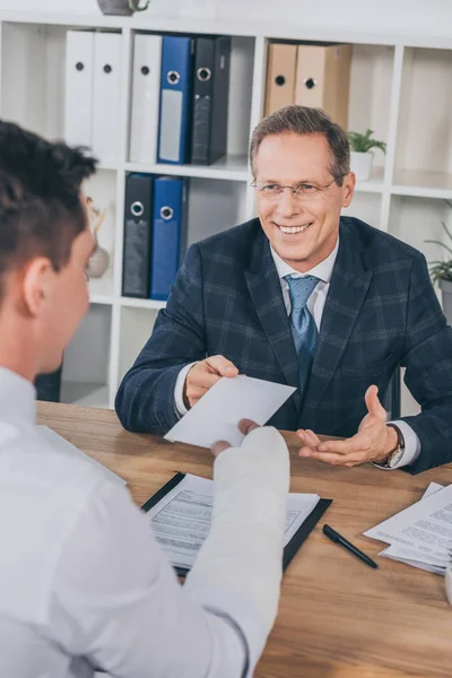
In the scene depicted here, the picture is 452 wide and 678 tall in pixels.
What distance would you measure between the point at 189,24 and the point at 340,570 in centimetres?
200

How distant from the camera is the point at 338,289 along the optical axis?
6.65 ft

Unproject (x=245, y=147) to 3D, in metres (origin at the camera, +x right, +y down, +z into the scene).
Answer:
(0.07, -0.64, 3.22)

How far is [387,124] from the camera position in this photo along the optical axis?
10.2ft

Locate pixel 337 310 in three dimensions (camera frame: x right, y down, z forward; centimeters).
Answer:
(23, -6, 201)

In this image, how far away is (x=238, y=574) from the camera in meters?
0.97

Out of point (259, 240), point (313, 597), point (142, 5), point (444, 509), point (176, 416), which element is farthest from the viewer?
point (142, 5)

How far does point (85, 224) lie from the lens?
94 centimetres

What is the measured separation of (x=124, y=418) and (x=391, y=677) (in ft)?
2.67

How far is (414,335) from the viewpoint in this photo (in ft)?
6.65

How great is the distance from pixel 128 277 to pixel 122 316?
141mm

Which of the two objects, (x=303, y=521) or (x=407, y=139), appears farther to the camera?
(x=407, y=139)

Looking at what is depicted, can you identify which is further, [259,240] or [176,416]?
[259,240]

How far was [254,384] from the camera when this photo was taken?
1.59 meters

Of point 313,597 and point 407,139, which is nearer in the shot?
point 313,597

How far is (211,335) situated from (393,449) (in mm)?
548

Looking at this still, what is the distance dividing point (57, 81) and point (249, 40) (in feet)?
2.21

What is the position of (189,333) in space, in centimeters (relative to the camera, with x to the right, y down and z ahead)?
(-8, -1, 203)

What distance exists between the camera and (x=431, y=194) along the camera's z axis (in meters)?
2.83

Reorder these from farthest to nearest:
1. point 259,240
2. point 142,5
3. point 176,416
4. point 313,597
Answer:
1. point 142,5
2. point 259,240
3. point 176,416
4. point 313,597

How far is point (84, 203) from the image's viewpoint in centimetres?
95

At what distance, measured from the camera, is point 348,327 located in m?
2.00

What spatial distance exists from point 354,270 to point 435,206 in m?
1.19
